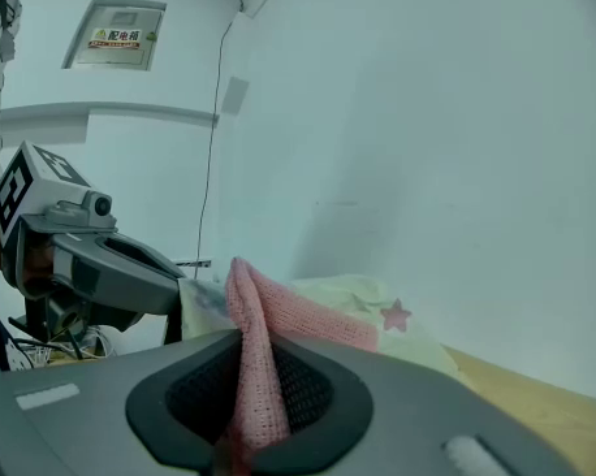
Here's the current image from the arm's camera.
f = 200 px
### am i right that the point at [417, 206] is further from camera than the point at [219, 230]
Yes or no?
No

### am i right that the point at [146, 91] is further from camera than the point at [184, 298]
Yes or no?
Yes

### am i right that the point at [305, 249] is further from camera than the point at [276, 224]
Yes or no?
No

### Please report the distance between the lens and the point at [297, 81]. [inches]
Around 22.9 in

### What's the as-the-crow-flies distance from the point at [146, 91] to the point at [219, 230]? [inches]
Around 32.9 in

